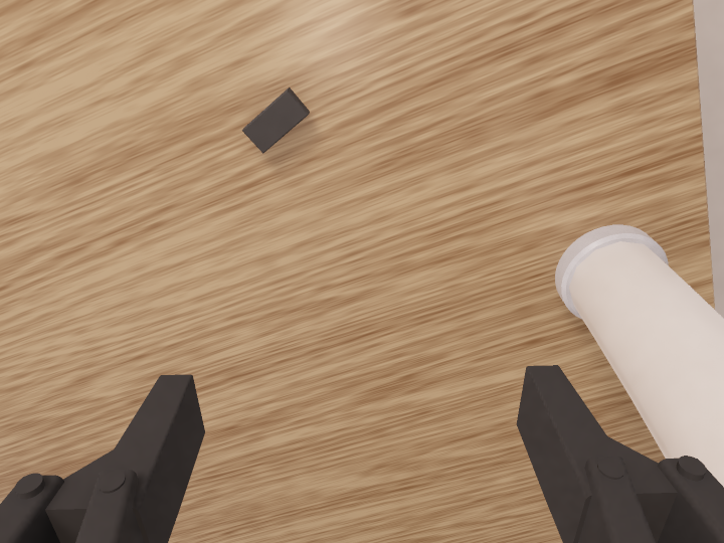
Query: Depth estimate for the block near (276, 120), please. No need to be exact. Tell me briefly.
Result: Approximately 38 cm.
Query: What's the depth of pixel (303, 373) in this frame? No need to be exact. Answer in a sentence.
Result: I'd say 52 cm.
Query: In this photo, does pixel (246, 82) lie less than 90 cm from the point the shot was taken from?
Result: Yes.
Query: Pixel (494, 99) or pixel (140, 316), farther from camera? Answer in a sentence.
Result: Pixel (140, 316), it's more distant.
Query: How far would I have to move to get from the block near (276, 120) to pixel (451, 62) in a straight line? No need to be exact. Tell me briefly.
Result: Somewhere around 14 cm.
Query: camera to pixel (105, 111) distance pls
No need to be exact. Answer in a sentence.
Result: Pixel (105, 111) sits about 39 cm away.
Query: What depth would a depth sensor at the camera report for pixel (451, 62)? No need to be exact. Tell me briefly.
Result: Depth: 38 cm.
